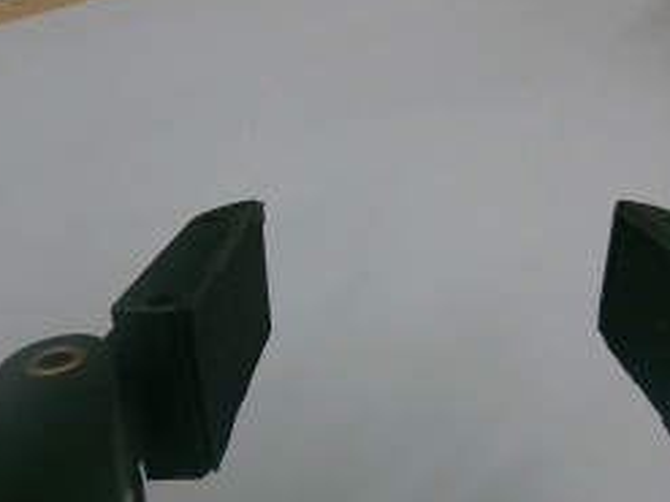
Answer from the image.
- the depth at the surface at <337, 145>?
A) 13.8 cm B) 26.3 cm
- B
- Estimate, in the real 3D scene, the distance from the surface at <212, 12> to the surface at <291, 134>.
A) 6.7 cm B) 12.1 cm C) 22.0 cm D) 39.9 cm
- B
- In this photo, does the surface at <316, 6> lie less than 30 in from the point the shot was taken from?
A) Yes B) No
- A
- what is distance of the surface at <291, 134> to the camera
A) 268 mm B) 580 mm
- A
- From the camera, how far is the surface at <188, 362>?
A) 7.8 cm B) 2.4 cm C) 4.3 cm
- A
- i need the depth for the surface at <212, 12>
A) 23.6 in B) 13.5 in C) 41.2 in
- B
